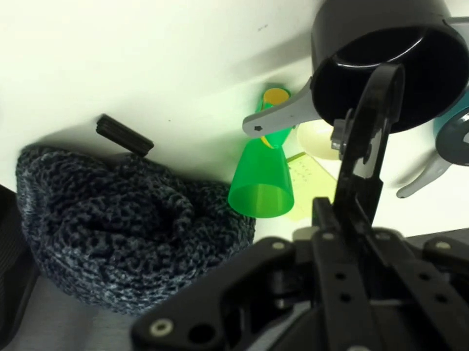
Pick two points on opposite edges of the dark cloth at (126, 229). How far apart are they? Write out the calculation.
True span ≈ 19.1 cm
Endpoints: (105, 307), (146, 159)
Span in the image = √((146 − 105)² + (307 − 159)²) = 154 px
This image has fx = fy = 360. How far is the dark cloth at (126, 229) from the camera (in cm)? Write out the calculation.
Depth = focal length × true span / span in the image = 360 × 19.1 / 154 = 44.6 cm
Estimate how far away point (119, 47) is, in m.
0.350
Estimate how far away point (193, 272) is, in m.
0.395
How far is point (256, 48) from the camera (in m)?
0.346
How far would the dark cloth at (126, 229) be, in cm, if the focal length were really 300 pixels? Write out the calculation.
Depth = focal length × true span / span in the image = 300 × 19.1 / 154 = 37.2 cm
